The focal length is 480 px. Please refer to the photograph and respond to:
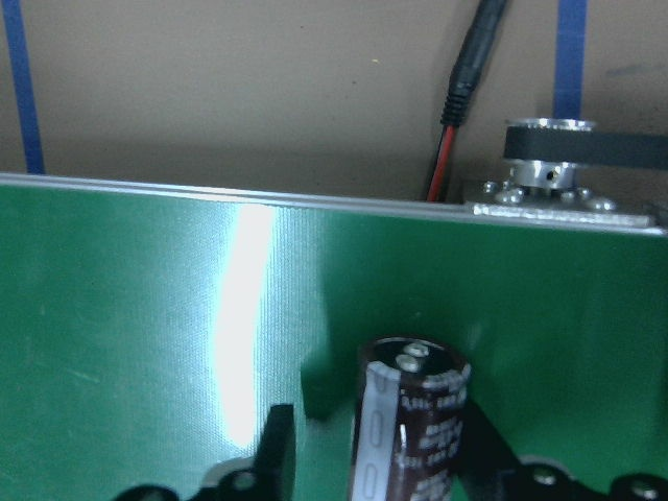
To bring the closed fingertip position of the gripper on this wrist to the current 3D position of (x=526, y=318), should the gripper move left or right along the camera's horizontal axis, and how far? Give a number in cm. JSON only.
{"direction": "right", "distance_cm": 4.3}

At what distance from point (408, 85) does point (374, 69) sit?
0.015 meters

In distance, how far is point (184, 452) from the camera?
0.569ft

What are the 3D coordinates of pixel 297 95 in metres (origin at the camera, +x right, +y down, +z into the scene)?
(-0.018, -0.064, 0.204)

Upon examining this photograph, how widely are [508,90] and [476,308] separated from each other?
0.313ft

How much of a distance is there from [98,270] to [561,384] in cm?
15.3

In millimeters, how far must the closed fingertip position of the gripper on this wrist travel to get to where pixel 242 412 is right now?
45

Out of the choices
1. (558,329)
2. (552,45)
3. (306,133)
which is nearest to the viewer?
(558,329)

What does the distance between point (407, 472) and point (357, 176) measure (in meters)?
0.120

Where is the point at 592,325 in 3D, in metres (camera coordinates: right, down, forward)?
(0.071, 0.022, 0.135)

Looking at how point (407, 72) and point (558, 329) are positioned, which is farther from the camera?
point (407, 72)

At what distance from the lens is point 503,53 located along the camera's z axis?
0.185 m

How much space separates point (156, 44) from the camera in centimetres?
21.2

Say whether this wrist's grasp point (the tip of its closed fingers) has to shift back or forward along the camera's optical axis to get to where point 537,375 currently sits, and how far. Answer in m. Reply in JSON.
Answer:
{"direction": "back", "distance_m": 0.018}

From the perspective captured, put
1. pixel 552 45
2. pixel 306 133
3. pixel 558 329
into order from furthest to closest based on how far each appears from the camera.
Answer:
1. pixel 306 133
2. pixel 552 45
3. pixel 558 329

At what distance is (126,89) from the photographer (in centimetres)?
21.9

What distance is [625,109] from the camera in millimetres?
181

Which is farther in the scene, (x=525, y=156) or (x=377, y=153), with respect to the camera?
(x=377, y=153)

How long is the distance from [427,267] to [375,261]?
15 millimetres

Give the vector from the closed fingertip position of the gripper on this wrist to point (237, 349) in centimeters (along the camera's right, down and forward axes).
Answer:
(-4.5, -2.6, 0.0)

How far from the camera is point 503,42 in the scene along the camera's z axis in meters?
0.184

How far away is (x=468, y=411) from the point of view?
144mm

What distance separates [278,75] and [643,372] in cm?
17.0

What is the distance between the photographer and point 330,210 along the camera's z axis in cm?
14.3

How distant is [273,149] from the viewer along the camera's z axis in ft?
0.694

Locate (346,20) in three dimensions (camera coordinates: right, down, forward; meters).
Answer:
(0.002, -0.092, 0.194)
